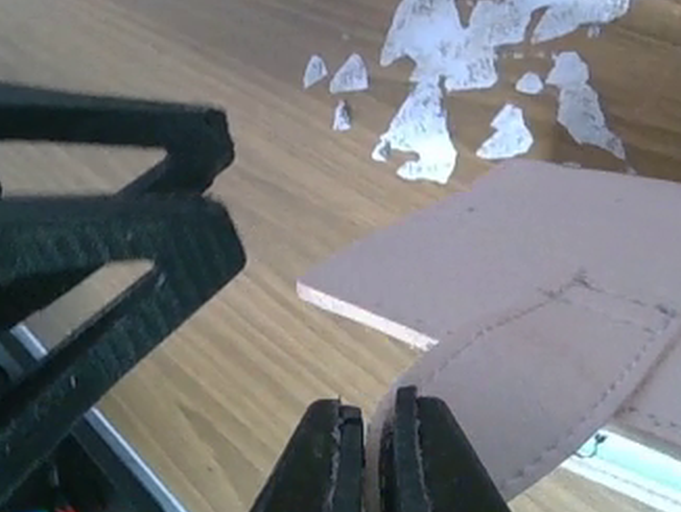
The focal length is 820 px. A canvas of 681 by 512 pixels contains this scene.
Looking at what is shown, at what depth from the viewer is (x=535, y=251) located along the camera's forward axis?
15.7 centimetres

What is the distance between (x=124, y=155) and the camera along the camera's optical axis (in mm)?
364

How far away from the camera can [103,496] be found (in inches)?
15.39

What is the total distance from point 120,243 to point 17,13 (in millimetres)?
344

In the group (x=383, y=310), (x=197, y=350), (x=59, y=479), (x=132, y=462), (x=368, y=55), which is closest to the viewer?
(x=383, y=310)

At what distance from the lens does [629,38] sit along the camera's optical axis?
18.7 cm

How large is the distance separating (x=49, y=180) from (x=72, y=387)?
295mm

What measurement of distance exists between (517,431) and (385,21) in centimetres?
16.9

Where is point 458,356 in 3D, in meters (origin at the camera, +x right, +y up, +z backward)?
(0.016, -0.014, -0.115)

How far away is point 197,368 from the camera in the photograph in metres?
0.340

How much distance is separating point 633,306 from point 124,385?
0.297m

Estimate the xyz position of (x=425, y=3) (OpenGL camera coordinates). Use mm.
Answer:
(25, 73, -231)

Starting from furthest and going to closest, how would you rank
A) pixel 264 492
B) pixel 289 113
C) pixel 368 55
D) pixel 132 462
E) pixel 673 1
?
1. pixel 132 462
2. pixel 289 113
3. pixel 368 55
4. pixel 673 1
5. pixel 264 492

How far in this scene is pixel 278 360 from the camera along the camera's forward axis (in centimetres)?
30.0

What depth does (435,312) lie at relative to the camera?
13.9cm

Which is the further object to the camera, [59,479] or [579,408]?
[59,479]

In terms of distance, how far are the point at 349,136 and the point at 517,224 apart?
10.2 cm

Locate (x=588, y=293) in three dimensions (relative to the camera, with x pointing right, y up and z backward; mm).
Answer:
(42, -6, -138)

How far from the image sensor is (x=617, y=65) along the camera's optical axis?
0.626ft

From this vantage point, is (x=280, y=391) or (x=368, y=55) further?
(x=280, y=391)

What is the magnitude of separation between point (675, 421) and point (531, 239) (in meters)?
0.062

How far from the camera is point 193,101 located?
0.320 m

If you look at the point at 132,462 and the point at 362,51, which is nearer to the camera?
the point at 362,51
